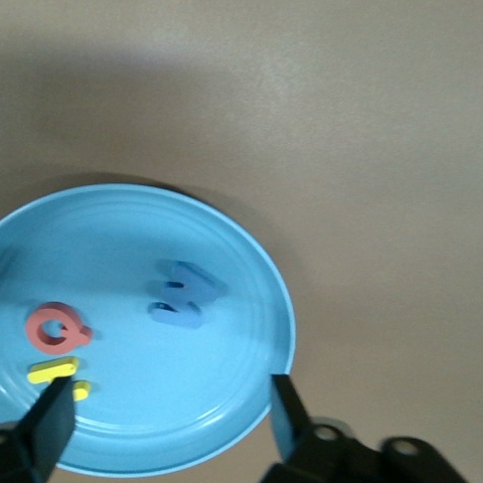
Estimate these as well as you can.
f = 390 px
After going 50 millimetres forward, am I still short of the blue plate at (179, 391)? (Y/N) Y
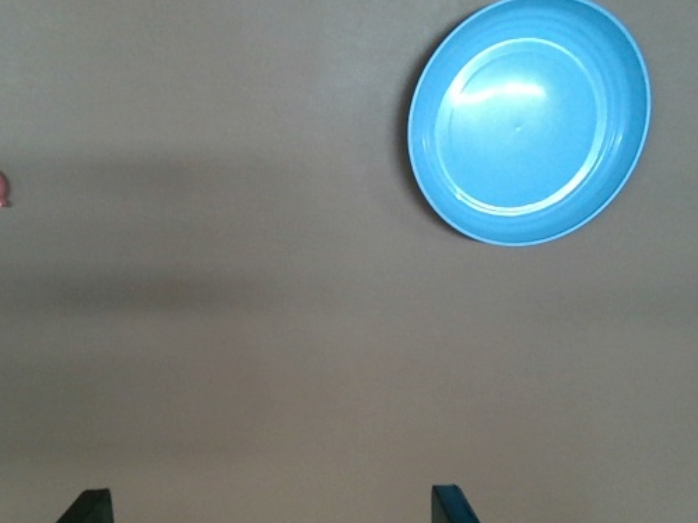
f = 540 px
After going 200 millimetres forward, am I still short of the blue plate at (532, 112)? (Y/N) Y
